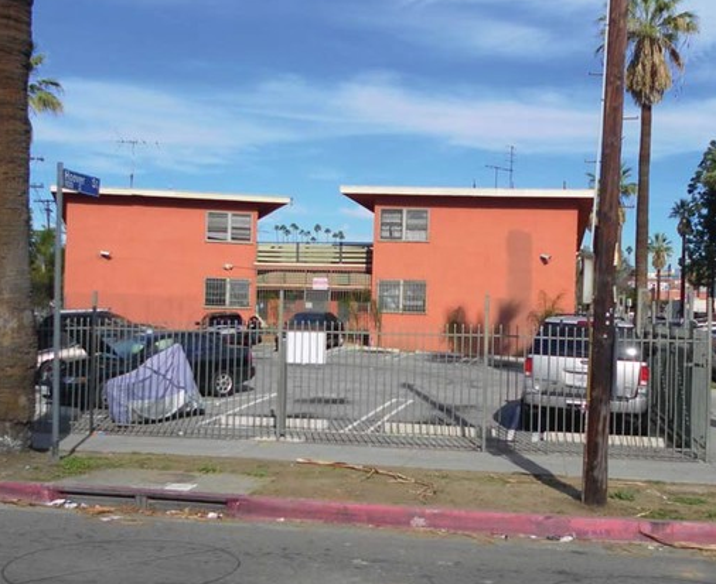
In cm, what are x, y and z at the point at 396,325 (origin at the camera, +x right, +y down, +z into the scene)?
(152, 133, 3418)

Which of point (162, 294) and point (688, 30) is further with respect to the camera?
point (162, 294)

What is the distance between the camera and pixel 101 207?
118 feet

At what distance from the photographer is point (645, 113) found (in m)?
27.9

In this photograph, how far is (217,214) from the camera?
36.6 meters

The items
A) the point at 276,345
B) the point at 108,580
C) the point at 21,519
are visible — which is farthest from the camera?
the point at 276,345

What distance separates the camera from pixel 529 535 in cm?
821

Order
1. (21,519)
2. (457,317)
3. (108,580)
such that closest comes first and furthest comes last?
(108,580)
(21,519)
(457,317)

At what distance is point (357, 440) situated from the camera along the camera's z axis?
12.5 metres

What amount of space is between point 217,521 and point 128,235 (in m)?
29.0

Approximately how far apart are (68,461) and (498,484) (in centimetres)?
514

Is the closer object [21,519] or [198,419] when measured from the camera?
[21,519]

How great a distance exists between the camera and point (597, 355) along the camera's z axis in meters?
8.68

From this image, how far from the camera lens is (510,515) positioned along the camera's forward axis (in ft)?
27.2

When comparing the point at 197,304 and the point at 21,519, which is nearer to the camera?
the point at 21,519

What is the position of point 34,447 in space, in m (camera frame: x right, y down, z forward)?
(-4.31, 2.08, 11.41)

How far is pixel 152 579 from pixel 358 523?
2.66 meters

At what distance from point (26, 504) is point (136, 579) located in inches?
132

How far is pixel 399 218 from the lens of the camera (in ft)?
112

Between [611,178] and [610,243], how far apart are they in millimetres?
656

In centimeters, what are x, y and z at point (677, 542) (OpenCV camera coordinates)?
(289, 227, 801)

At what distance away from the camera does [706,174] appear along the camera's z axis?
188ft

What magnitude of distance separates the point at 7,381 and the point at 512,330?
24.6 m
